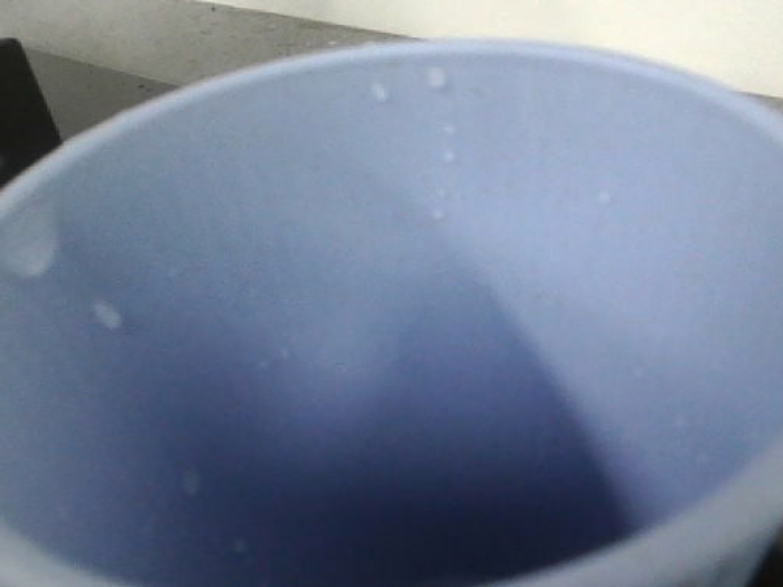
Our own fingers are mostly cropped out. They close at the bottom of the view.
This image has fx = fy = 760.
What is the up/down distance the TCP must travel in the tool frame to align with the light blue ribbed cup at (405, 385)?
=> 0.03 m up
